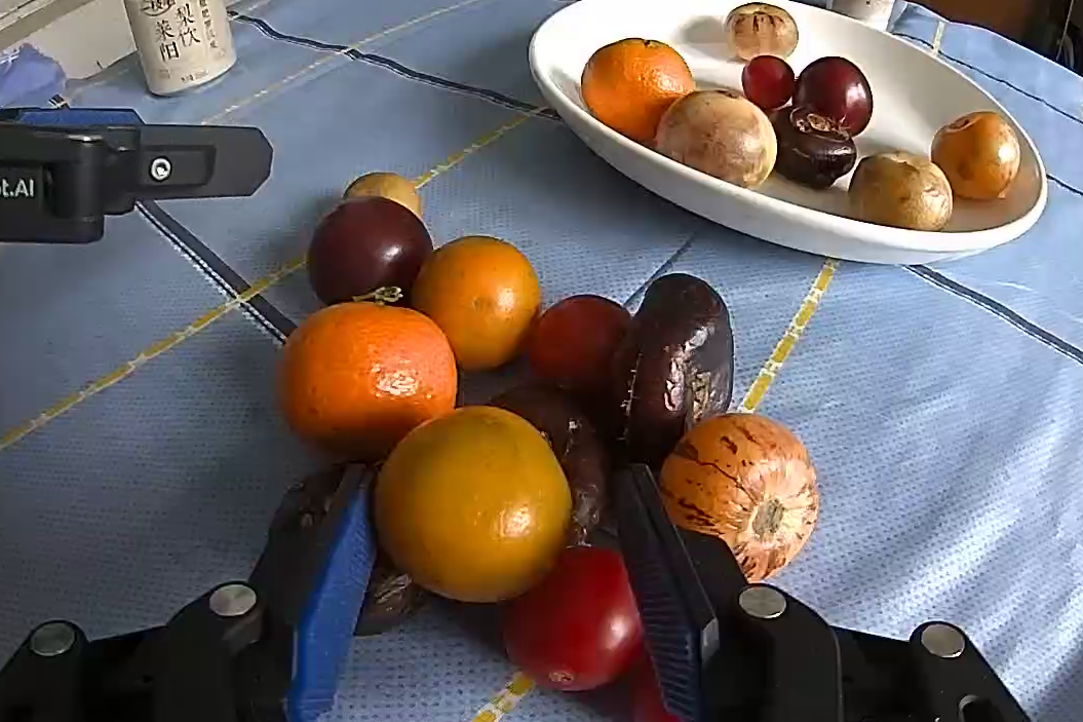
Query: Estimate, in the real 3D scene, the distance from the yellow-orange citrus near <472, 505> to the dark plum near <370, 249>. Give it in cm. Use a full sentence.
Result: The distance of the yellow-orange citrus near <472, 505> from the dark plum near <370, 249> is about 10.5 cm.
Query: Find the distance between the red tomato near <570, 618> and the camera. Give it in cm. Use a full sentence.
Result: From the viewpoint of this photo, the red tomato near <570, 618> is 11.1 cm away.
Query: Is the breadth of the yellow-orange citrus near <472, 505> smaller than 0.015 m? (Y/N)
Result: N.
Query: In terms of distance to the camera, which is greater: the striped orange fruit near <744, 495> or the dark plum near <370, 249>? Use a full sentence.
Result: Out of the striped orange fruit near <744, 495> and the dark plum near <370, 249>, the one further from the camera is the dark plum.
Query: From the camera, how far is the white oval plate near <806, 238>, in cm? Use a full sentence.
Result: The depth of the white oval plate near <806, 238> is 18.9 cm.
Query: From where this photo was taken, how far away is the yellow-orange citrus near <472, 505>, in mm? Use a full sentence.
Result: Relative to the camera, the yellow-orange citrus near <472, 505> sits at a depth of 103 mm.
